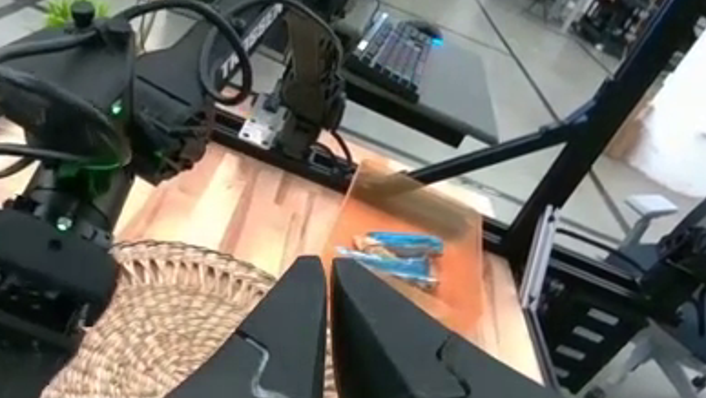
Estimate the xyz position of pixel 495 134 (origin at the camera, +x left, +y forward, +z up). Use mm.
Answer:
(-275, 1209, 129)

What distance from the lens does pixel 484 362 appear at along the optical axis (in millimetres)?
70

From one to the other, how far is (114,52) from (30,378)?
0.156m

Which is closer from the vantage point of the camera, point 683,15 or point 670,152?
point 683,15

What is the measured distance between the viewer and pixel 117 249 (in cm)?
59.9

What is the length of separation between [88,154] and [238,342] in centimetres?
25.0

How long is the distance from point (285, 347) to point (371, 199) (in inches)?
32.58

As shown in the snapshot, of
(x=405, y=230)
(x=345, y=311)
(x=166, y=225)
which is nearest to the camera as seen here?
(x=345, y=311)

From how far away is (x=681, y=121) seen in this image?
3882 millimetres

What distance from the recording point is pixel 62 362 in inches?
9.94

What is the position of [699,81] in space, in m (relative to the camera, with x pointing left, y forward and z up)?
(-2.040, 3.777, 0.707)

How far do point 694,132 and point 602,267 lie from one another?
335.5 centimetres

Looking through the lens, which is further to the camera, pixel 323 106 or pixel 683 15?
pixel 323 106

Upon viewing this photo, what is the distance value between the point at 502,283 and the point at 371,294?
83.5 centimetres

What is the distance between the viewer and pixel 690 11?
0.686 m

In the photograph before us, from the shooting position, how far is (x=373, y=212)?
0.873 metres

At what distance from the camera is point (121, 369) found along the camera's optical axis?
490 mm

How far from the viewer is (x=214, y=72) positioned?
1.210 ft

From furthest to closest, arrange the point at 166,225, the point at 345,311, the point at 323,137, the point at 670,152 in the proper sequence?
the point at 670,152, the point at 323,137, the point at 166,225, the point at 345,311

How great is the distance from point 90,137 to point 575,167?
71.4 cm

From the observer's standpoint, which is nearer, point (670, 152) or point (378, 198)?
point (378, 198)

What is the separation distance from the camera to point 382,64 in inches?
46.28

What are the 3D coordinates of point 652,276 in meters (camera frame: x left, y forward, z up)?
(-0.454, 0.979, -0.118)
